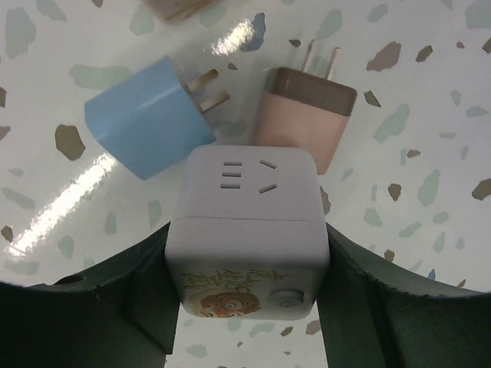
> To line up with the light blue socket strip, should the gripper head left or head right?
Left
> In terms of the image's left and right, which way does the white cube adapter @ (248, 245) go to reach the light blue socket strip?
Left
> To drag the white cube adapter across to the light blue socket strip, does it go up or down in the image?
Up
